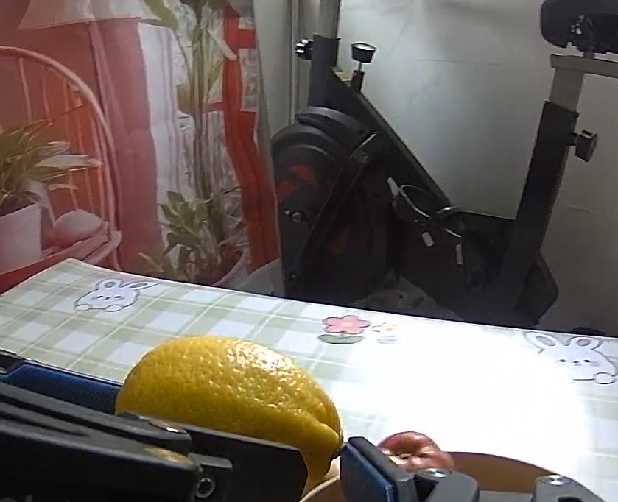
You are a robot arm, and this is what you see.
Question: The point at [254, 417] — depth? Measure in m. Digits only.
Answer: 0.125

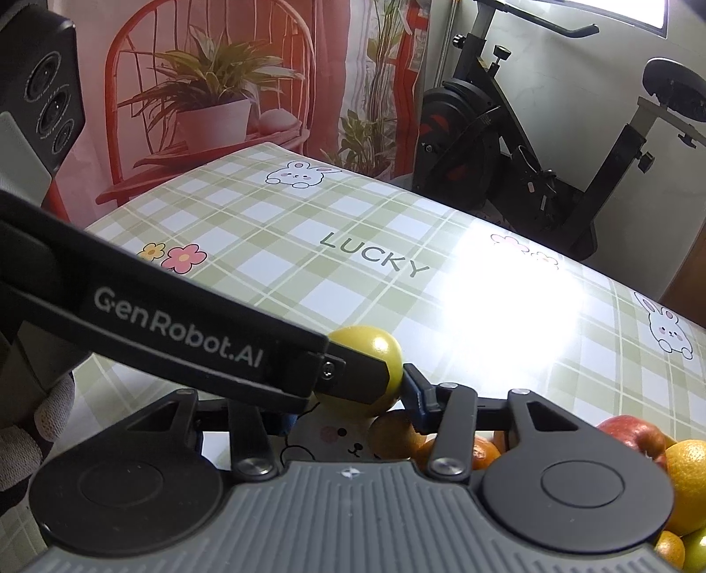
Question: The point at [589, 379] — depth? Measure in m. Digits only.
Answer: 0.177

